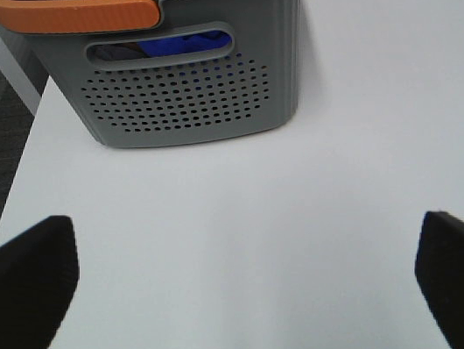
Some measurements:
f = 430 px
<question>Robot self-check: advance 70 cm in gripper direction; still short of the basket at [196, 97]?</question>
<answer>No</answer>
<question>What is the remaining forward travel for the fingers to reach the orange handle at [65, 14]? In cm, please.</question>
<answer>Roughly 22.3 cm ahead of the tips.</answer>
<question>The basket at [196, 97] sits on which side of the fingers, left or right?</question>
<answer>I'm going with left.</answer>
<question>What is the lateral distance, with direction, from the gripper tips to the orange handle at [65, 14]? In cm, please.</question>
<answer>12.8 cm to the left, roughly.</answer>
